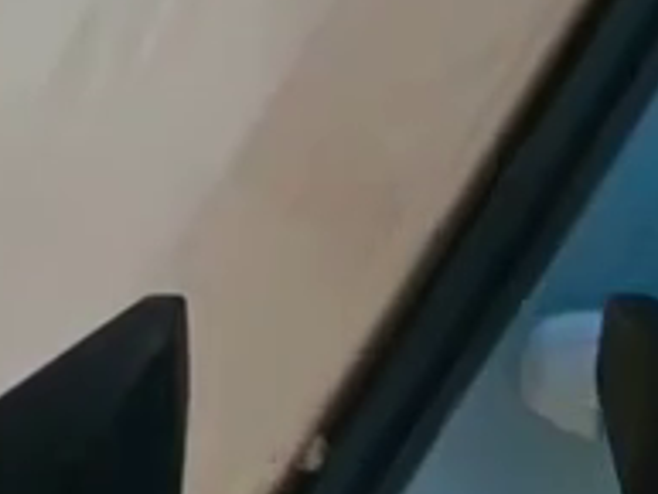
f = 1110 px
Query: Please tell me the depth of pixel 66,267 as seen from the camera. Report lengths in meters. A rough figure will do. Number only.
Result: 0.27
Query: How far away does pixel 649,471 sit from the point where this was shot (meters)? A rough figure will do. Number only.
Result: 0.09
Query: Is the distance from the camera to pixel 356,373 greater than the distance to pixel 584,260? True or false?
Result: False
Query: Please report the distance between the lens and pixel 363,379. Report lengths in meters. A rough figure will do. Number only.
Result: 0.28
